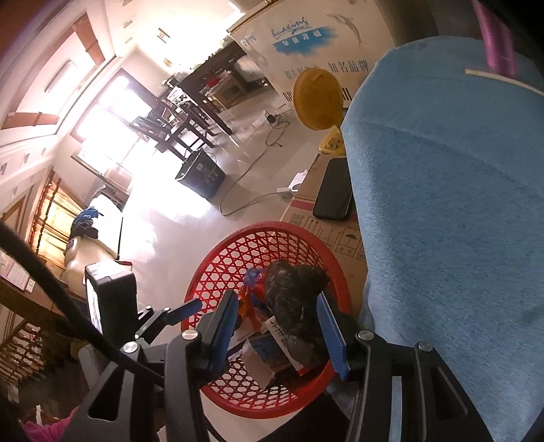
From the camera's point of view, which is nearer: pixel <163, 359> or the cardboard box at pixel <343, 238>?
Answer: Pixel <163, 359>.
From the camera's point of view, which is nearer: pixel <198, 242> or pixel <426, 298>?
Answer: Pixel <426, 298>.
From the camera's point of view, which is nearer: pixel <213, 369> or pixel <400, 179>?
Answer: Pixel <213, 369>.
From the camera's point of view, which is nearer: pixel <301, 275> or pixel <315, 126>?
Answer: Pixel <301, 275>.
